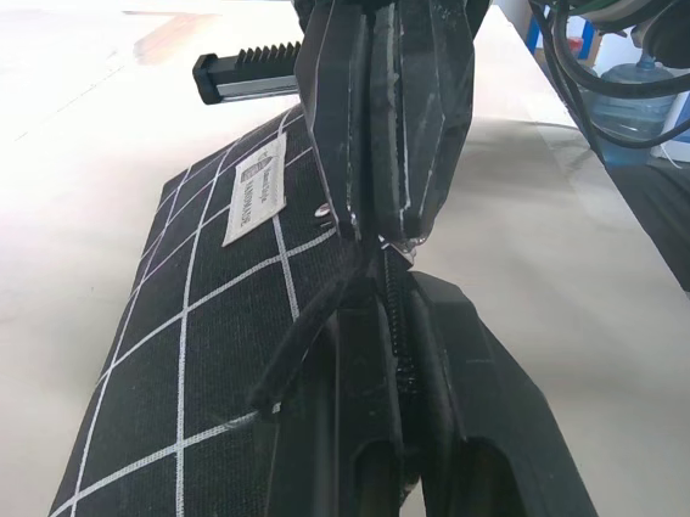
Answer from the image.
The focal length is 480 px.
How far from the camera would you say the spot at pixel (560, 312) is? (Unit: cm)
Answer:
21.1 centimetres
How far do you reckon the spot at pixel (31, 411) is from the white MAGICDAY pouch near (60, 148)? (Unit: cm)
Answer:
not in frame
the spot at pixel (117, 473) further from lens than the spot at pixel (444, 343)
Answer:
yes
